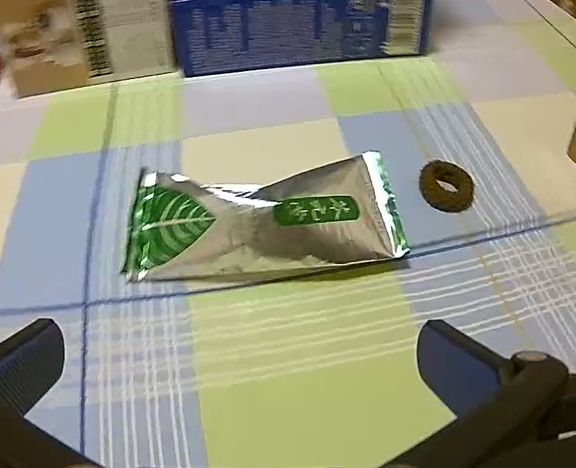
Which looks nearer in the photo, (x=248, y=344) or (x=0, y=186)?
(x=248, y=344)

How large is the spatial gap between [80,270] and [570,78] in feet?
1.87

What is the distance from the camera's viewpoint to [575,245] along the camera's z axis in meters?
0.40

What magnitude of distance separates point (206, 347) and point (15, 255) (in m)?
0.17

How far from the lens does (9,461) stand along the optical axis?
61 mm

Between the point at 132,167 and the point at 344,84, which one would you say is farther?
the point at 344,84

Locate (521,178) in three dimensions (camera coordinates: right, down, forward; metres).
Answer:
(0.209, -0.046, 0.450)

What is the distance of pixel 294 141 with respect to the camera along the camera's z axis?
1.581ft

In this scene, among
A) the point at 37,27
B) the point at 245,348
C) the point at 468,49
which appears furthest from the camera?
the point at 468,49

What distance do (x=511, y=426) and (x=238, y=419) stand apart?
0.25 m

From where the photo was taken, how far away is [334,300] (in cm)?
36.7

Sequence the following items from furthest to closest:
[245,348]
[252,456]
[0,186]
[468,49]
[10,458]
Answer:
[468,49], [0,186], [245,348], [252,456], [10,458]

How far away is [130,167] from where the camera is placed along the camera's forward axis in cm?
45.7

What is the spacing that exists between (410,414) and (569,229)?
8.56 inches

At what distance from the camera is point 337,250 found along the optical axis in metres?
0.37

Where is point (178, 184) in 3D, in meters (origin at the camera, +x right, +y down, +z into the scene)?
(-0.078, -0.035, 0.380)

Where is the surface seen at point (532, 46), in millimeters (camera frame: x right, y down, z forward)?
(321, -235, 621)

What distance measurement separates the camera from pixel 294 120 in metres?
0.50

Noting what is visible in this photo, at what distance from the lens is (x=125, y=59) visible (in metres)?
0.53

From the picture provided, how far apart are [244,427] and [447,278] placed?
0.18 meters

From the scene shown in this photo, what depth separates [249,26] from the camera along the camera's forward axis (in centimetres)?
52.6

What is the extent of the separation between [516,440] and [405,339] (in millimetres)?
275

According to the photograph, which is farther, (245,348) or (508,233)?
(508,233)
